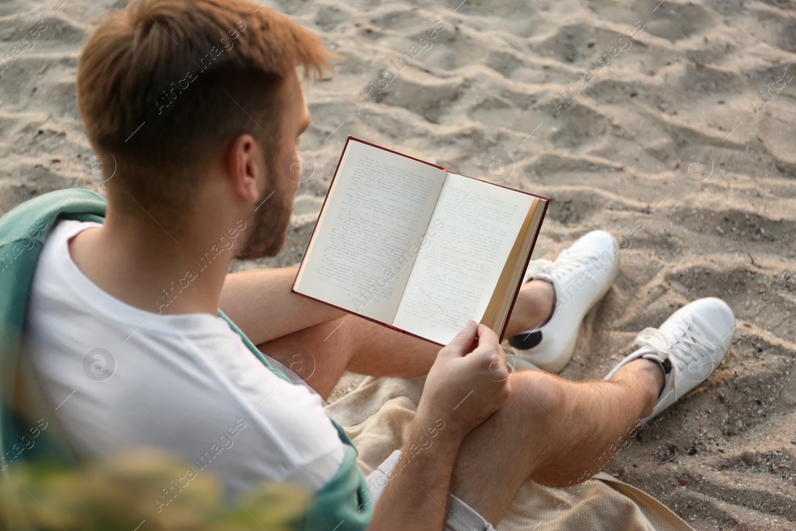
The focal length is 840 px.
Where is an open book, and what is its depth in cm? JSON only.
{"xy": [420, 244], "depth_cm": 106.8}
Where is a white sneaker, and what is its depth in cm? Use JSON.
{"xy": [571, 298], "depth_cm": 131.3}
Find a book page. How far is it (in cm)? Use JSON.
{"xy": [370, 231], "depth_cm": 106.9}
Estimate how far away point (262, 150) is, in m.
0.880
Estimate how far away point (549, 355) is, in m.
1.283
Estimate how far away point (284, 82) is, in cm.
89.9
